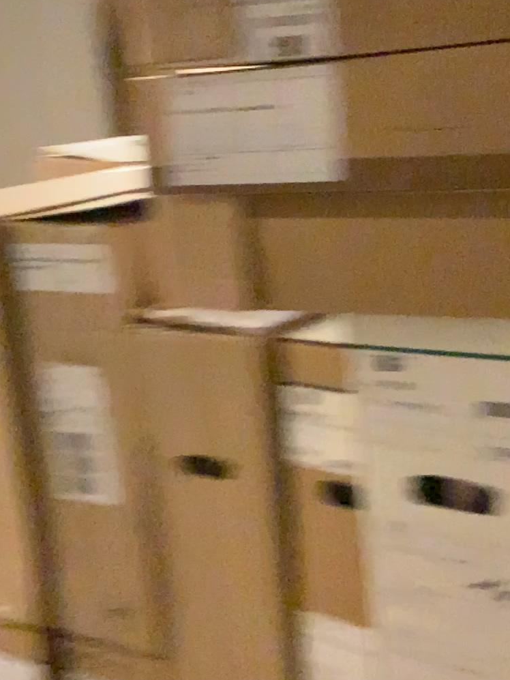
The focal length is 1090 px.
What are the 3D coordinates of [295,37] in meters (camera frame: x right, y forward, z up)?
(0.03, 0.89, 0.25)

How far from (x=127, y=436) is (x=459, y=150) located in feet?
2.74

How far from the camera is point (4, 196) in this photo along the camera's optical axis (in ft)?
5.45

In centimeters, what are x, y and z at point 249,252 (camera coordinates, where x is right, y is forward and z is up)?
(0, 100, 8)

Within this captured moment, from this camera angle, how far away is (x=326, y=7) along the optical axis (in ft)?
2.86

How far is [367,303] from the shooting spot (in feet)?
3.03

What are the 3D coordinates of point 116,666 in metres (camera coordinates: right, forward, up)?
(-0.21, 1.68, -0.49)

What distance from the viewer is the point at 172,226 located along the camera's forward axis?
4.17 feet

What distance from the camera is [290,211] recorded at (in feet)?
3.15

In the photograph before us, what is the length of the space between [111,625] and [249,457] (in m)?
0.45

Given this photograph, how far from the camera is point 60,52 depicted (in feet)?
12.0

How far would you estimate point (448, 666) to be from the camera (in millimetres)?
1058

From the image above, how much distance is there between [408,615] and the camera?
108 cm

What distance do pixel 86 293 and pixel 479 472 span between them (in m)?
0.70

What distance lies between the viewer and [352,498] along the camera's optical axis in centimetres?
129
